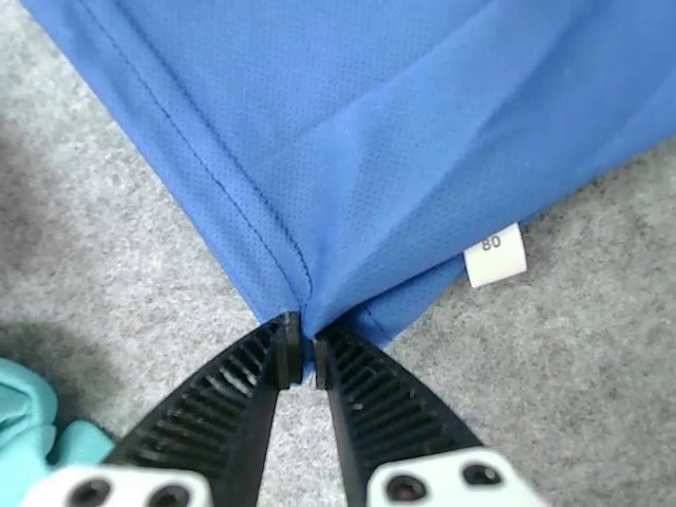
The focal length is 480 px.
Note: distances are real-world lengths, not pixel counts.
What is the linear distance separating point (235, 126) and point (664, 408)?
0.145 m

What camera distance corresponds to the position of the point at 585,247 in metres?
0.130

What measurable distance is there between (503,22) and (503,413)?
0.344 feet

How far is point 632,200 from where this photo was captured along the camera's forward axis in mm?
127

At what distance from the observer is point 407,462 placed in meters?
0.076

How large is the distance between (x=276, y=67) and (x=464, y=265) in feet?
0.237

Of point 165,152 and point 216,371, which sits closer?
point 216,371

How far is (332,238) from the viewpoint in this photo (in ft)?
0.407

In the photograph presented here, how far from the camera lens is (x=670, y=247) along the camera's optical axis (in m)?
0.129

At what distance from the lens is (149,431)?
8.6cm

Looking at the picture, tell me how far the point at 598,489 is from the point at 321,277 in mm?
104

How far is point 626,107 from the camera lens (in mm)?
112

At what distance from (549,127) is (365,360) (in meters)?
0.069

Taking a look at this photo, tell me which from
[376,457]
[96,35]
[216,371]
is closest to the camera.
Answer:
[376,457]

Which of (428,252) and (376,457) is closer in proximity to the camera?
(376,457)

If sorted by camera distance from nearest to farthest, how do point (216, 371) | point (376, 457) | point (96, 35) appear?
point (376, 457) → point (216, 371) → point (96, 35)

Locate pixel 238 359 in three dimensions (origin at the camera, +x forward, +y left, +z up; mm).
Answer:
(107, 20, -24)

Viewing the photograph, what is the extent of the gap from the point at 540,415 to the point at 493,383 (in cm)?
1.6

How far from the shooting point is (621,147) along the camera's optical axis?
0.113 meters

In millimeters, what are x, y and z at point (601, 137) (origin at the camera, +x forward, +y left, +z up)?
(113, -64, 26)

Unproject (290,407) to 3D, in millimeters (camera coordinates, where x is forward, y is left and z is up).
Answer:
(145, 11, -47)

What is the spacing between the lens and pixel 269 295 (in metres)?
0.130
